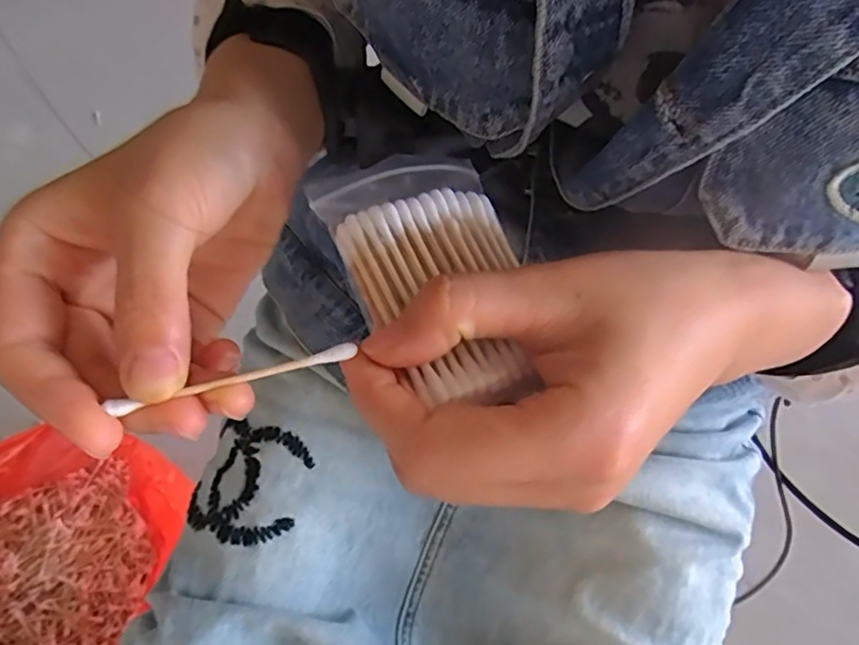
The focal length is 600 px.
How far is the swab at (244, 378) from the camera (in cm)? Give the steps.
Opposite edges: (105, 410), (357, 350)
Real size ≈ 7.3 cm
Size in pixels = sqrt((357 - 105)^2 + (410 - 350)^2) = 259 px
Depth = focal length * real size / size in pixels = 600 * 7.3 / 259 = 16.9 cm
